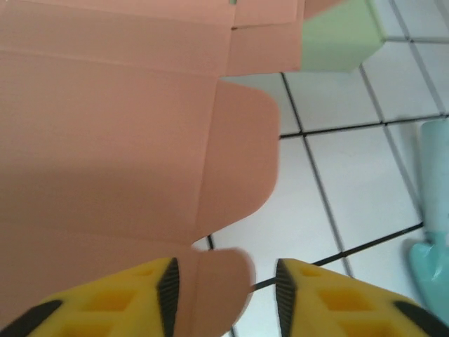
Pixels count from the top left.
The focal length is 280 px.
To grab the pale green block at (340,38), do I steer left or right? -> right
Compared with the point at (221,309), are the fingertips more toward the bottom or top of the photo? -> top
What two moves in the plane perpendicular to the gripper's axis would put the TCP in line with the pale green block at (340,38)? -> right: 9.5 cm and up: 6.9 cm
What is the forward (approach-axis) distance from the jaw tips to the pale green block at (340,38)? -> ~18.4 cm
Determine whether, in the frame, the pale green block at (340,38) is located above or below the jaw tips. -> above
